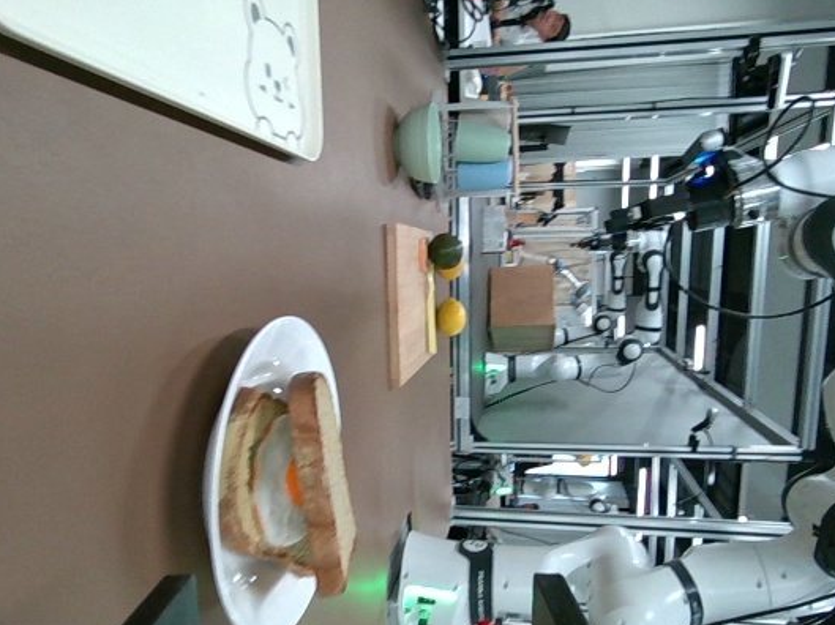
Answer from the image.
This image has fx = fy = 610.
If the egg slice at (270, 497) slid a bit leftward in the camera's view, would the room between it and the gripper become larger or smaller? Format: JSON
=> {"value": "larger"}
Which way should the camera pan to push the egg slice at (270, 497) out of the frame as quickly as possible: right or left? Format: JSON
=> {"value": "right"}
